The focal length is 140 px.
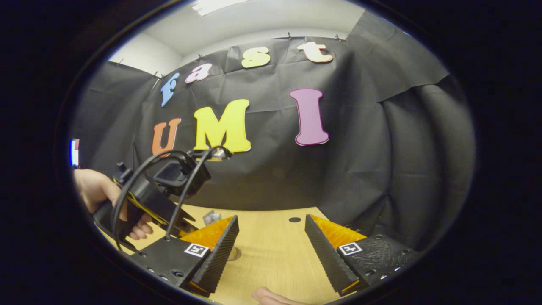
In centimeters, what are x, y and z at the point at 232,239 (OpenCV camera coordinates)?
(-3.9, 8.9, 10.2)

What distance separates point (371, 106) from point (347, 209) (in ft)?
2.053

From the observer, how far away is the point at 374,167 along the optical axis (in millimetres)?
540

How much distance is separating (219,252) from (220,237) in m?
0.020

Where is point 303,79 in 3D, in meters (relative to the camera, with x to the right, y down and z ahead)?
(0.168, -0.477, 0.624)

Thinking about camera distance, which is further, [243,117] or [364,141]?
[243,117]

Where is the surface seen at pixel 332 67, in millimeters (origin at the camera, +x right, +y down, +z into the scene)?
(342, -576, 572)

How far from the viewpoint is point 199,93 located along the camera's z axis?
29.56 inches

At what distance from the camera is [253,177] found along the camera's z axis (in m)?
0.654

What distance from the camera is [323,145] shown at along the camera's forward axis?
0.604m

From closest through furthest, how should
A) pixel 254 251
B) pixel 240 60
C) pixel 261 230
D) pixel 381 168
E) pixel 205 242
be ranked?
1. pixel 205 242
2. pixel 254 251
3. pixel 261 230
4. pixel 381 168
5. pixel 240 60

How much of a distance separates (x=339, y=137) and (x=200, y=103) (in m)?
0.859

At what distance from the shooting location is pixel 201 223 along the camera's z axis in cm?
48.6

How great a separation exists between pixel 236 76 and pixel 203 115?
353 millimetres

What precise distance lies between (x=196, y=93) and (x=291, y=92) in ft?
2.182

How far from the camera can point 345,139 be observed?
58.5cm

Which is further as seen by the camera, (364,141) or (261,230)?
(364,141)

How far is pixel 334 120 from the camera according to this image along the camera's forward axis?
58.8cm

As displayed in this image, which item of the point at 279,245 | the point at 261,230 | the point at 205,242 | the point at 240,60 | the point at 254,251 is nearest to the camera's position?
the point at 205,242

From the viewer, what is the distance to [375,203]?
53.7 centimetres

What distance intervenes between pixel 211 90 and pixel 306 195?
922mm

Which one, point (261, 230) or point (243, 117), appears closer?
point (261, 230)

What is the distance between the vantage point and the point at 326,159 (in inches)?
24.13
